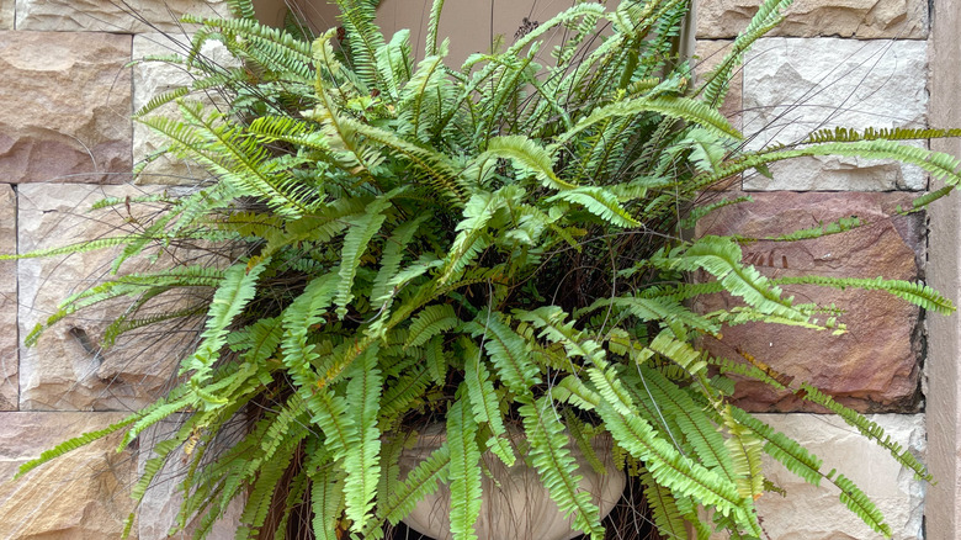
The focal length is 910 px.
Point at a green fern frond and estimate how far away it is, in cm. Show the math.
Location: (362, 439)
Opposite edges: (359, 530), (367, 349)
Apparent size = √((367 - 359)² + (530 - 349)²) = 181 px
True size ≈ 21.8 cm
Depth = focal length · true size / apparent size = 910 · 21.8 / 181 = 109.6 cm
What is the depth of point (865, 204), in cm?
144.5
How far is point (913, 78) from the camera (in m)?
1.46
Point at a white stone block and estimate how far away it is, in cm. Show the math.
Location: (832, 102)
Opposite edges: (746, 112), (925, 100)
Apparent size = √((925 - 746)² + (112 - 100)²) = 179 px
True size ≈ 29.0 cm
Depth = focal length · true size / apparent size = 910 · 29.0 / 179 = 147.4 cm
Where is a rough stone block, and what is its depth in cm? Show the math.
Location: (865, 313)
Opposite edges: (798, 195), (860, 409)
Apparent size = √((860 - 798)² + (409 - 195)²) = 223 px
True size ≈ 35.4 cm
Depth = focal length · true size / apparent size = 910 · 35.4 / 223 = 144.5 cm
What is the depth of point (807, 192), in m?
1.46
